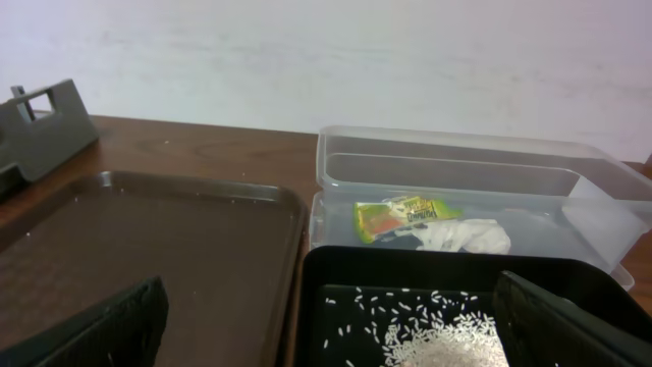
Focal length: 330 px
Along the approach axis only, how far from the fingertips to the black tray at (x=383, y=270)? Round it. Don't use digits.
Seventeen centimetres
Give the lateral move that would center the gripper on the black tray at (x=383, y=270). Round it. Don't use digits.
Right six centimetres
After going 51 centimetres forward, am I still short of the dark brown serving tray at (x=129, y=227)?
No
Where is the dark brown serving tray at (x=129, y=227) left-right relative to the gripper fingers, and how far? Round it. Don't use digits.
Left twenty-one centimetres
